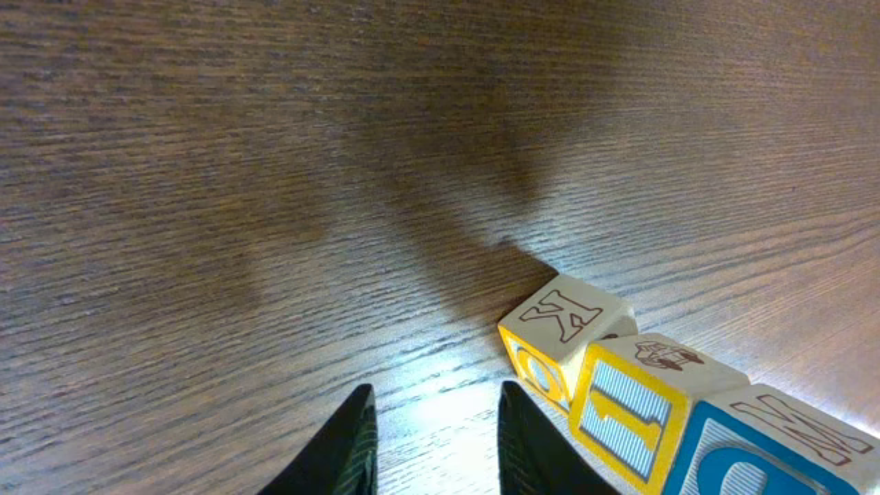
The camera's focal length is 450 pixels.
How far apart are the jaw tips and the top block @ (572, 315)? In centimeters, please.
6.3 centimeters.
